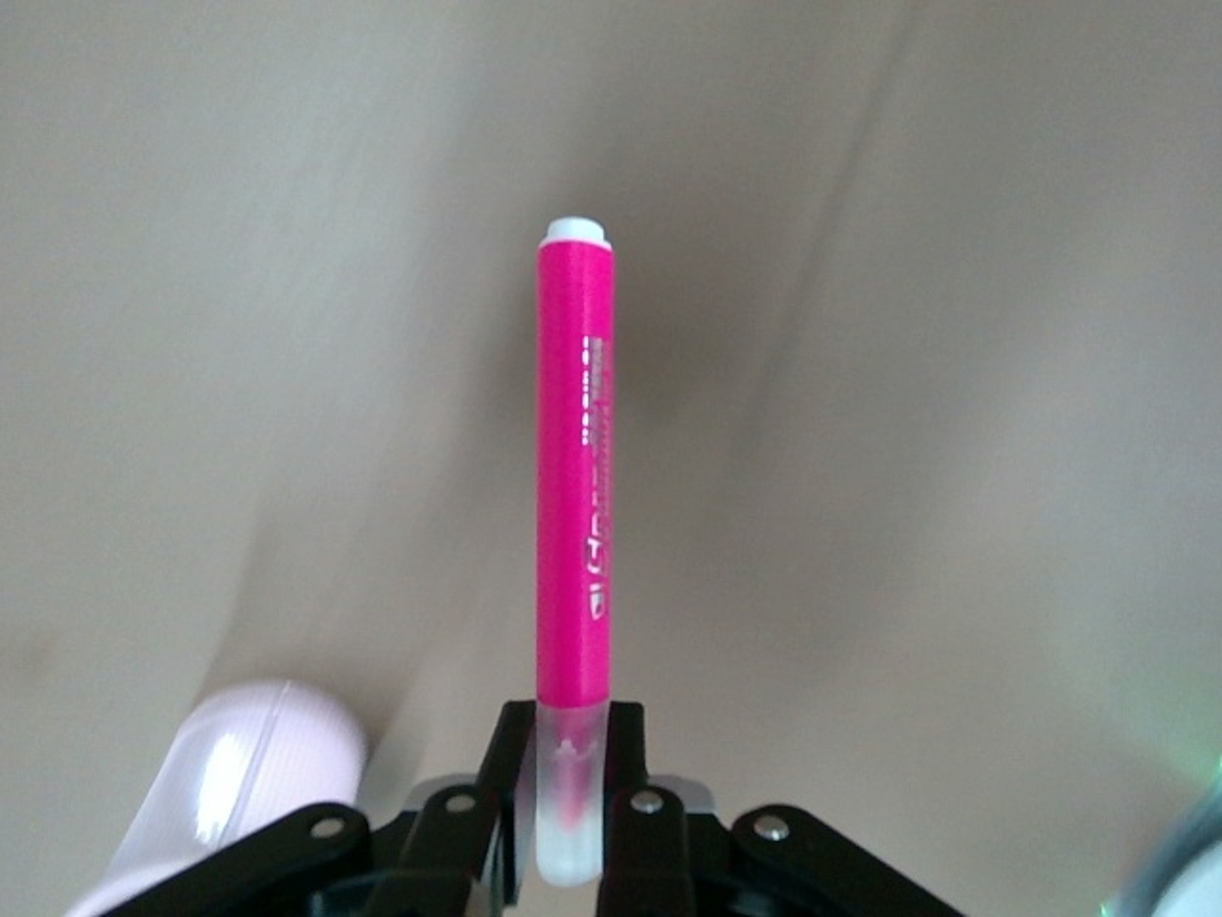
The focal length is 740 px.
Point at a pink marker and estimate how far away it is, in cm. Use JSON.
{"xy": [575, 253], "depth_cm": 13.7}
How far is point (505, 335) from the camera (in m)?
0.28
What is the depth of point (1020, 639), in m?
0.38
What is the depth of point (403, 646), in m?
0.31
